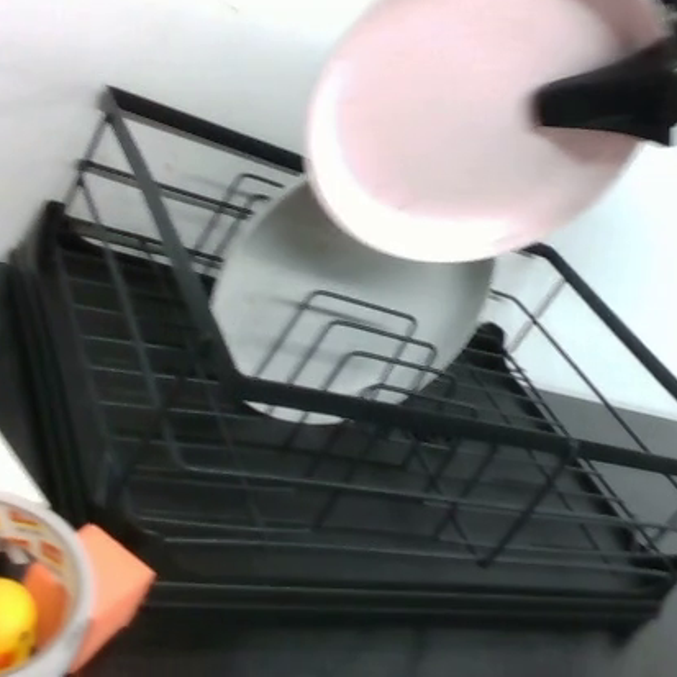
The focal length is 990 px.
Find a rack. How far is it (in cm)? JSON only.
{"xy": [469, 500], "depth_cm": 64.1}
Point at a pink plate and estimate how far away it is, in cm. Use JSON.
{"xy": [433, 164], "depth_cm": 54.0}
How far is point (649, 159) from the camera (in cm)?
85.4
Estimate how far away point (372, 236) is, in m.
0.531
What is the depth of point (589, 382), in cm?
94.5
